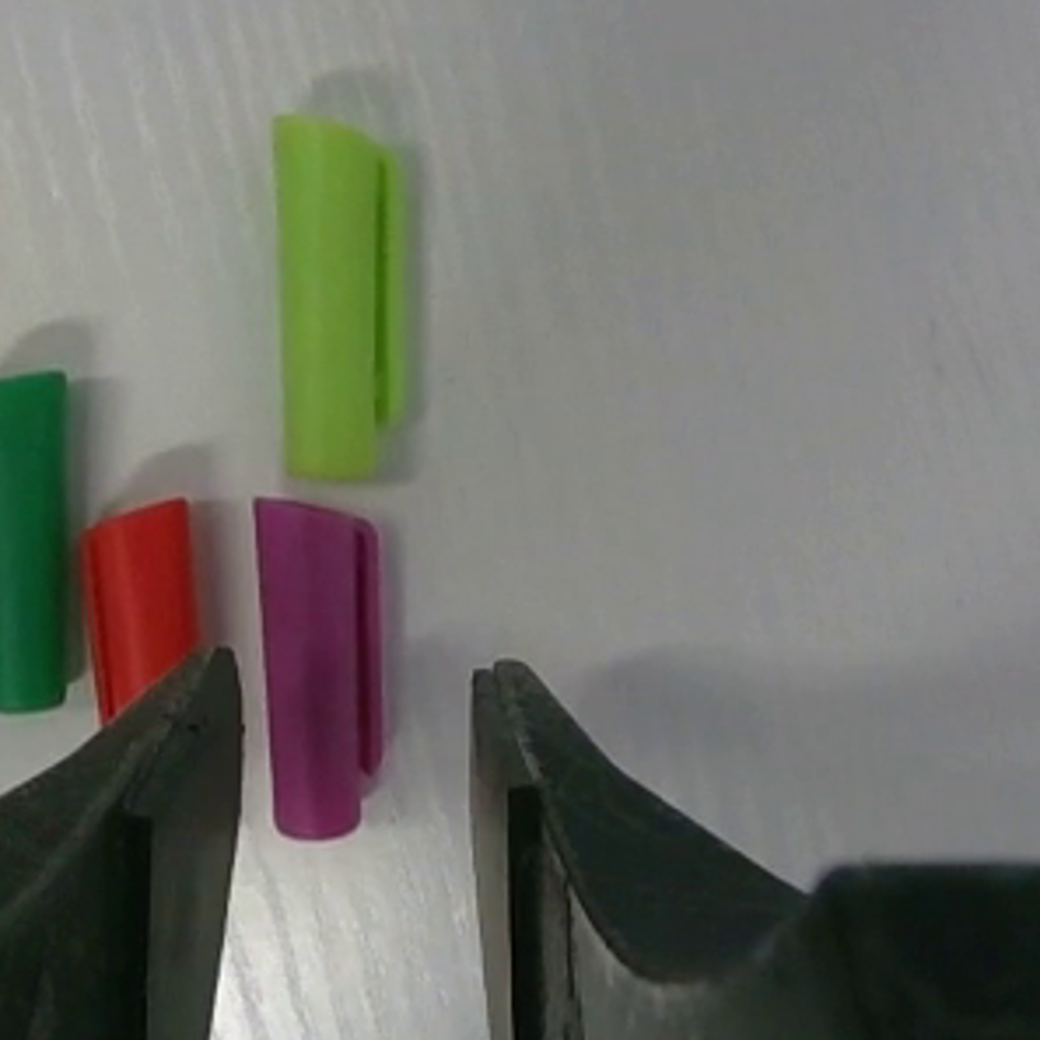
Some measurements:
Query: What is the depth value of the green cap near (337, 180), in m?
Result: Roughly 0.157 metres.
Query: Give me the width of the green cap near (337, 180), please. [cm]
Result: Roughly 1.4 centimetres.
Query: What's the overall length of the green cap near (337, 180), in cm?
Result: Roughly 4.0 centimetres.
